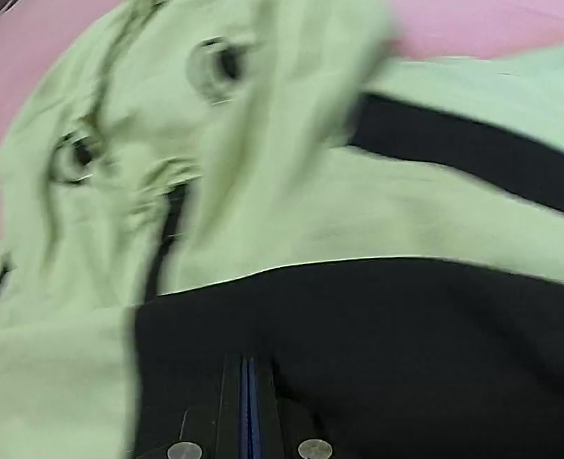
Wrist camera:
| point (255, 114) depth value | 18.1cm. |
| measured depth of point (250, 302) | 13.0cm. |
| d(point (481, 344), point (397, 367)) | 2.4cm. |
